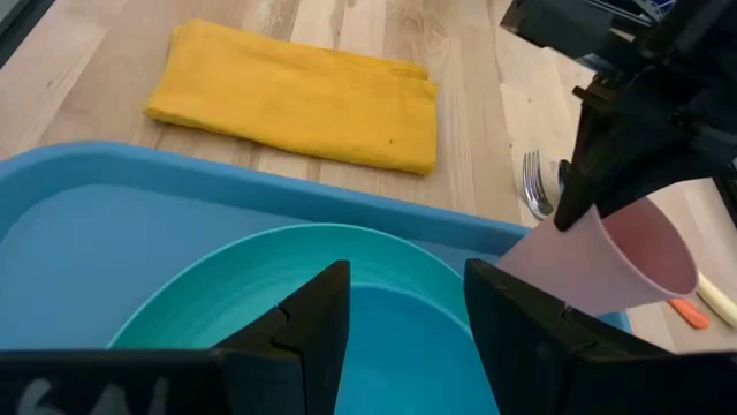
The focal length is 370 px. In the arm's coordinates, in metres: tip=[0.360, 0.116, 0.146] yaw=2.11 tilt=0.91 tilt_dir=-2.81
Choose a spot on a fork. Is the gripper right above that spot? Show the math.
Fork: at (536, 183)
Going straight down, the gripper lands at: (325, 354)
Gap right in the image ≈ 0.196 m
Gap up in the image ≈ 0.164 m
Image right, in the arm's axes = (cos(yaw), sin(yaw)) = (cos(2.11), sin(2.11)) = (-0.513, 0.858)
Image up, in the arm's axes = (-sin(yaw), cos(yaw)) = (-0.858, -0.513)
Move = gap right × image right + gap up × image up = 0.196 × (-0.513, 0.858) + 0.164 × (-0.858, -0.513) = (-0.241, 0.084) m
Target = tip + move = (0.360, 0.116) + (-0.241, 0.084) = (0.119, 0.200) m
Distance to move = √((-0.241)² + 0.084²) = 0.255 m
Lined up (within 0.02 m)? 0.255 ≥ 0.02, so no
